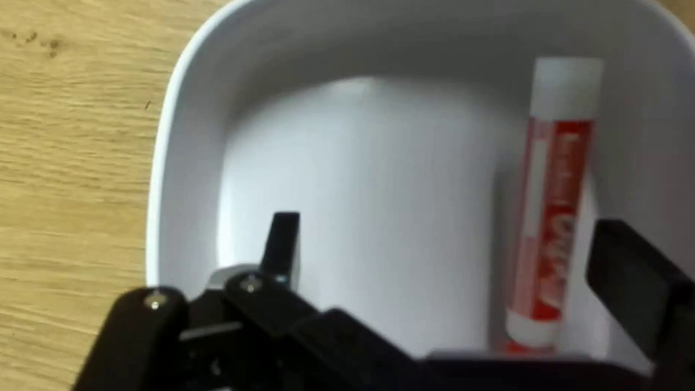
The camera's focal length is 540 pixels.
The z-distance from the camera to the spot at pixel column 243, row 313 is 110 millimeters.
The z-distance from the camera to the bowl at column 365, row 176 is 225 millimeters.
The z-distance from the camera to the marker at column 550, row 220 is 188 millimeters.
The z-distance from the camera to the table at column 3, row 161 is 227 millimeters.
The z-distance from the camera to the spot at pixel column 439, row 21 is 203 millimeters.
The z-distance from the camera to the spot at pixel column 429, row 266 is 224 millimeters.
